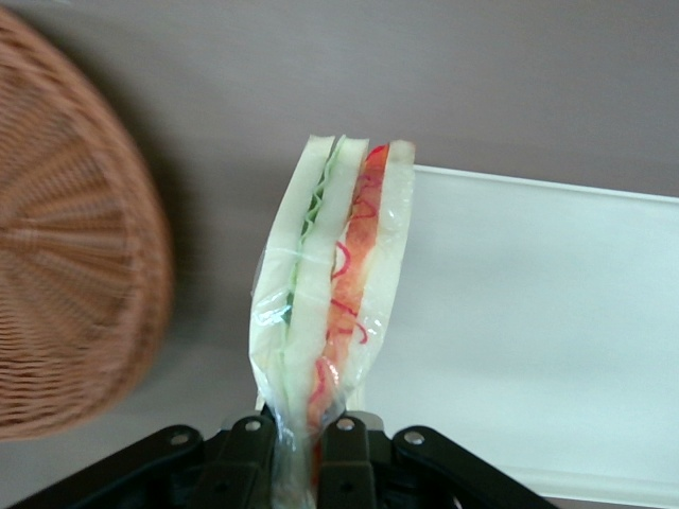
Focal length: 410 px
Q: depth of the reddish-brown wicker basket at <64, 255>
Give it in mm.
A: approx. 282 millimetres
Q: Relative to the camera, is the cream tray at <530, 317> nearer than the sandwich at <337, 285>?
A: no
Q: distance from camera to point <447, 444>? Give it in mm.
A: approx. 106 millimetres
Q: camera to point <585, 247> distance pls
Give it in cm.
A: approx. 28.6 centimetres
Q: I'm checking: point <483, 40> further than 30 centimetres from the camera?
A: no
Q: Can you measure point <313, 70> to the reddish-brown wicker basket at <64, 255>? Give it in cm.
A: approx. 21.0 centimetres
